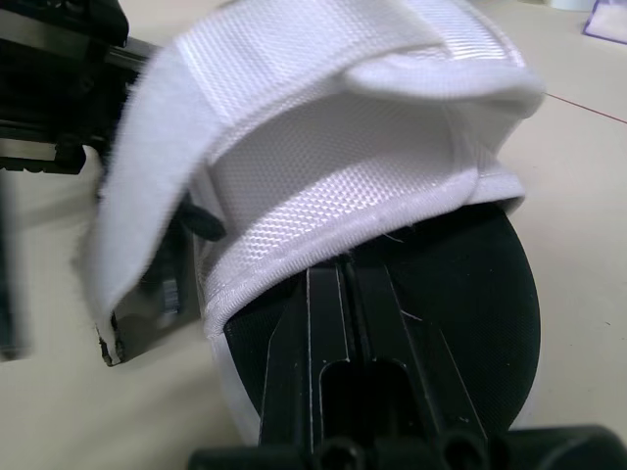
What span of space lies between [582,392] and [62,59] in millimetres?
165

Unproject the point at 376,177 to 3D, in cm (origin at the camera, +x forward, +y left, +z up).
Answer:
(9.5, -1.5, 1.4)

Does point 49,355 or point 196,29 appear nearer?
point 196,29

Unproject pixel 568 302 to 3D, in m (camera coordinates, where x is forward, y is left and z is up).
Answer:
(0.126, -0.085, -0.022)

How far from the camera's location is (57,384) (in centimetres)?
10.5

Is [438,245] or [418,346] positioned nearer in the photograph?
[418,346]

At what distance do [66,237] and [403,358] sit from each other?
0.452 feet

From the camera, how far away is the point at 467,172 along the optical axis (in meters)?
0.100

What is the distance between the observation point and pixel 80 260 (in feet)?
0.444

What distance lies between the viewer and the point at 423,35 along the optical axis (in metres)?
0.074

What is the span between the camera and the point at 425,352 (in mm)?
65

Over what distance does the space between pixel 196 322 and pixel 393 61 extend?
93 mm

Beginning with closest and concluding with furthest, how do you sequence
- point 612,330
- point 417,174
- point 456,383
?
point 456,383 < point 417,174 < point 612,330

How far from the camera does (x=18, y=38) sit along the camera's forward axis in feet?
0.285

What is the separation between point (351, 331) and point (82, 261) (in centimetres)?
11.2

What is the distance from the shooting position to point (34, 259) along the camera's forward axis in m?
0.136

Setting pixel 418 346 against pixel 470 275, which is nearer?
pixel 418 346

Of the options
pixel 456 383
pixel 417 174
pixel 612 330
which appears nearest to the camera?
pixel 456 383

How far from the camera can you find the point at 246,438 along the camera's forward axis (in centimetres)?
9.5

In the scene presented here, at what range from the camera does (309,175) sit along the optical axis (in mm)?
96

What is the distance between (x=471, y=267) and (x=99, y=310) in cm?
10.3

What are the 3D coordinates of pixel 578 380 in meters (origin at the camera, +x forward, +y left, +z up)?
(0.107, -0.075, -0.041)

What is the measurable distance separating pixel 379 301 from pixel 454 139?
5.3 cm
